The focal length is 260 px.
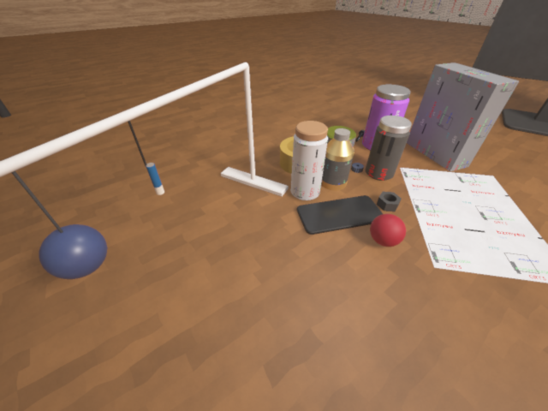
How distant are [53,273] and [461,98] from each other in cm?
75.6

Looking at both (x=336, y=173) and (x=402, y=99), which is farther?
(x=402, y=99)

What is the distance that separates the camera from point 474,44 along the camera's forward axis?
177.6 centimetres

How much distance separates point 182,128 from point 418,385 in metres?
0.809

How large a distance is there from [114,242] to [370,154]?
0.548m

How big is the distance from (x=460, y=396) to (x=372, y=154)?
433mm

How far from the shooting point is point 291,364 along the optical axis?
315mm

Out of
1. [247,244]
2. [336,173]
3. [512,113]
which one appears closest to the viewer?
[247,244]

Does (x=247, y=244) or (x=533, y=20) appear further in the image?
(x=533, y=20)

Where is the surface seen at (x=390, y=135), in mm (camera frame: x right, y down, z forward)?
(236, -141, 522)

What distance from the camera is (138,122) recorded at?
834 millimetres

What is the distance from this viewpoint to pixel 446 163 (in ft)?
2.063

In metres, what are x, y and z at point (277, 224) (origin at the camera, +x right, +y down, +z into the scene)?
(0.007, 0.037, 0.492)

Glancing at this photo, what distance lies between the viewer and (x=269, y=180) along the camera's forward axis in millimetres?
579

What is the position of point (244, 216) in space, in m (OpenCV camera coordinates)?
(-0.058, 0.021, 0.509)

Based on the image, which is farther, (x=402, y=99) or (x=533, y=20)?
(x=533, y=20)

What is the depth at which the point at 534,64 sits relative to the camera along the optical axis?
747mm

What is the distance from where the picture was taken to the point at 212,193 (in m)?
0.562

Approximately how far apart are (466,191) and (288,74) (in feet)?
3.165

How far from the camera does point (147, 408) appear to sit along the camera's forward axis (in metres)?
0.283

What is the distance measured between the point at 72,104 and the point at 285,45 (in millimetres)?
1355

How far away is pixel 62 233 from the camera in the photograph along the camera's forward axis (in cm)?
25.3

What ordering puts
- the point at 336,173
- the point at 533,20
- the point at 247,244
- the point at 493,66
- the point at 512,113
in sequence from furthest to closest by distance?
the point at 512,113 > the point at 493,66 > the point at 533,20 > the point at 336,173 > the point at 247,244
